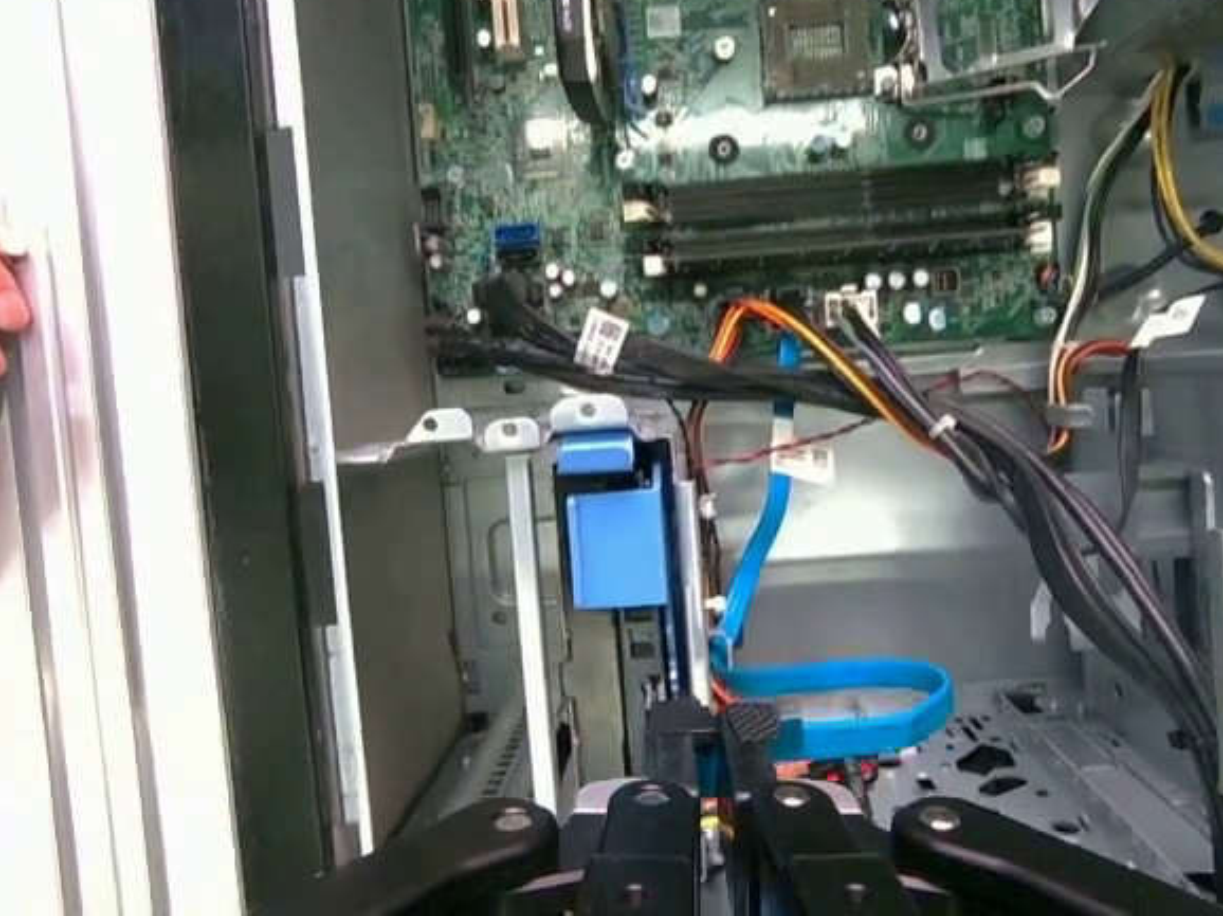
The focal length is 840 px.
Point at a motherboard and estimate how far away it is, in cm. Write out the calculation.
Position in the image: (665, 123)
Endpoints: (415, 123), (1052, 123)
Apparent size = 1052 - 415 = 637 px
True size ≈ 24.6 cm
Distance = focal length · true size / apparent size = 840 · 24.6 / 637 = 32.4 cm
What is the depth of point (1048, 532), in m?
0.236
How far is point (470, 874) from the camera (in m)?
0.096
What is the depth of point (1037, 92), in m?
0.312
